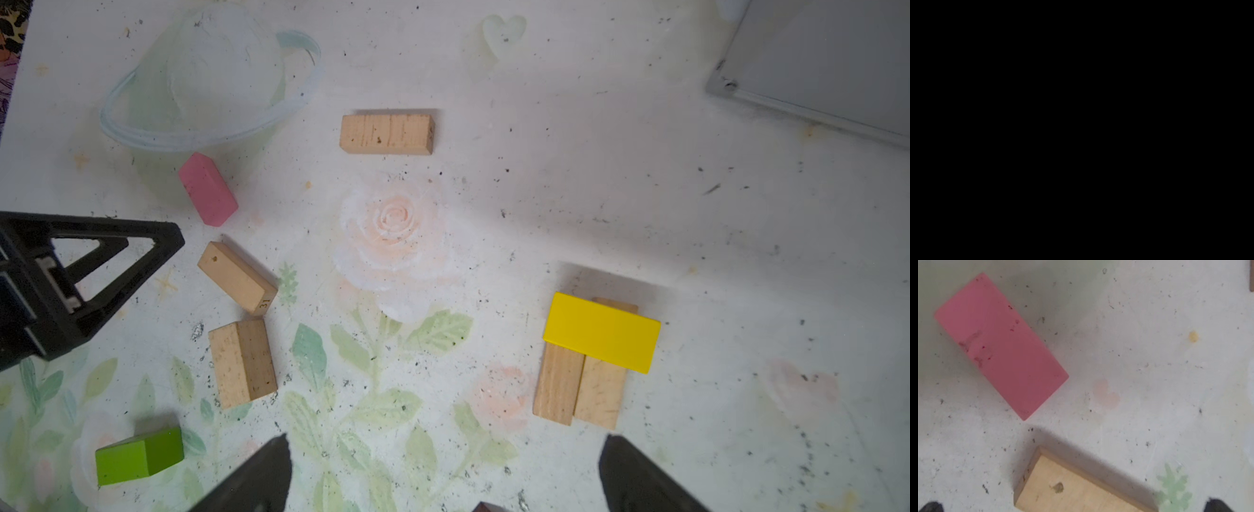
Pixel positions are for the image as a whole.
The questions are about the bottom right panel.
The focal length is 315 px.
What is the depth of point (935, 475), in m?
0.148
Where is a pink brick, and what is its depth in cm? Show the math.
Pixel: (999, 346)
Edge pixels: (957, 292), (1048, 398)
Size in pixels = sqrt((1048 - 957)^2 + (398 - 292)^2) = 140 px
True size ≈ 6.0 cm
Depth = focal length * true size / size in pixels = 315 * 6.0 / 140 = 13.5 cm
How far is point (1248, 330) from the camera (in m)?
0.183
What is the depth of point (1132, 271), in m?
0.171
